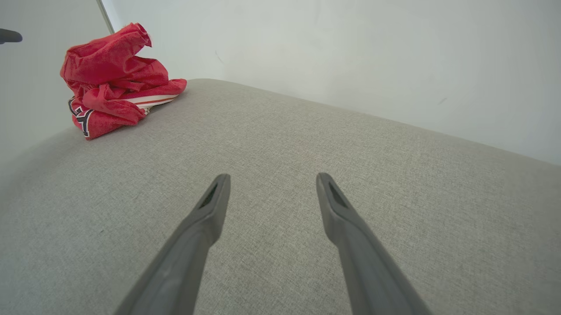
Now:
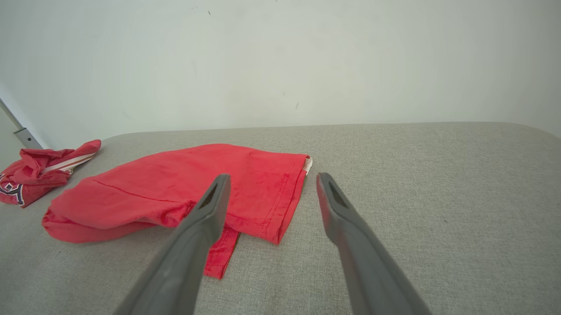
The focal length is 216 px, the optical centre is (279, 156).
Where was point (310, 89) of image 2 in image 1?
[481, 84]
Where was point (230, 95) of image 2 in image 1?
[350, 61]
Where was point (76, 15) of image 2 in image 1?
out of view
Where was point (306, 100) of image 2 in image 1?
[463, 98]
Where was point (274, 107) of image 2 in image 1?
[406, 94]
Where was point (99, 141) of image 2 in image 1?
[184, 82]
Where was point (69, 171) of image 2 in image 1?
[145, 110]
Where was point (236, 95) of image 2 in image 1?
[359, 64]
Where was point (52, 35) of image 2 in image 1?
out of view
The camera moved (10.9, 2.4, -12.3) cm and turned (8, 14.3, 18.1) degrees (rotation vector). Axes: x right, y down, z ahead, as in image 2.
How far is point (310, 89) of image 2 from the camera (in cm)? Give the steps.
In image 1: (481, 84)
Lens distortion: too large to triangulate
Depth ≈ 53.7 cm
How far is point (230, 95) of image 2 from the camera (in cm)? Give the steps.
In image 1: (350, 61)
Lens distortion: small
Without the rotation = (350, 61) rotated by (-8, -14.3, -18.1) degrees = (267, 90)
Shift in x = 267 - 230 = 37 px
Pixels from centre = 267 - 279 = -12 px
Depth = (focal length * move right - pixels from centre * move ahead) / shift = (216 * 10.9 - (-12) * (-12.3)) / 37 = (2354.4 - 147.6) / 37 = 2206.8 / 37 = 59.6 cm
